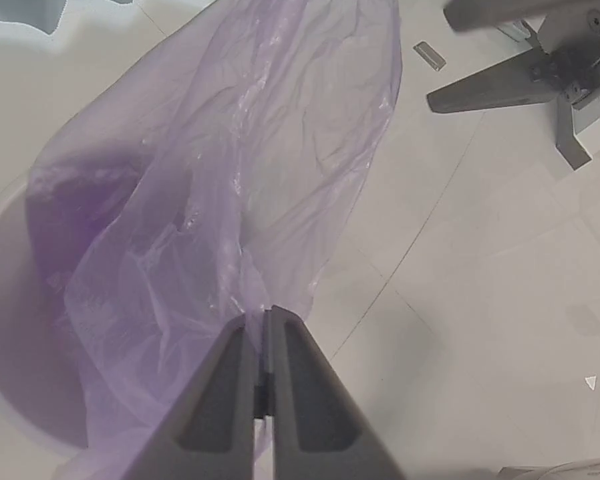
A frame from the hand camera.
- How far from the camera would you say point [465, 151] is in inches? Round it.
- It's about 36 in away.
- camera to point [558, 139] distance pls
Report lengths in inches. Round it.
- I'd estimate 50 in.
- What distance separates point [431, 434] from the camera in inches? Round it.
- 23 in or so.
